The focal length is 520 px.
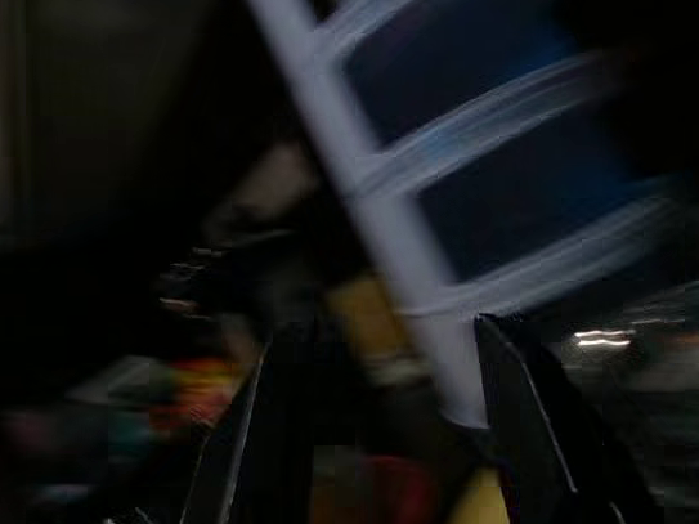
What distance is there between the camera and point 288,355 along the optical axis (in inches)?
3.52

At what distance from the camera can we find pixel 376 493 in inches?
12.06

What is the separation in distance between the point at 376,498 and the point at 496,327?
242 mm

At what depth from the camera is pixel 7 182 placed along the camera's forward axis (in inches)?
36.16

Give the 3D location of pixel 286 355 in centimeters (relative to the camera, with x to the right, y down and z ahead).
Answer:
(-1.1, 1.6, 8.9)

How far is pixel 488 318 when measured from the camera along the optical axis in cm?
10.2

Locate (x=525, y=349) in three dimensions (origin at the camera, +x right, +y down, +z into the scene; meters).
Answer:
(0.030, 0.015, 0.089)

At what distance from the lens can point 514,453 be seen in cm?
8.5

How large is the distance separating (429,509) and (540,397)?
0.887ft

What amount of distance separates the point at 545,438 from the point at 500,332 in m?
0.024

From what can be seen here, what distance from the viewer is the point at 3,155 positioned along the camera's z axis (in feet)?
2.748

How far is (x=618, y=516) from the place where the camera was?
6.4 cm

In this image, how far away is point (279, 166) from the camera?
79.7 centimetres

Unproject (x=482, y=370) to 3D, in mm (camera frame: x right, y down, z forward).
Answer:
(27, 22, 104)

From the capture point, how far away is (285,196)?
80.5cm

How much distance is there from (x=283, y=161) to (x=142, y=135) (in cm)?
25.3
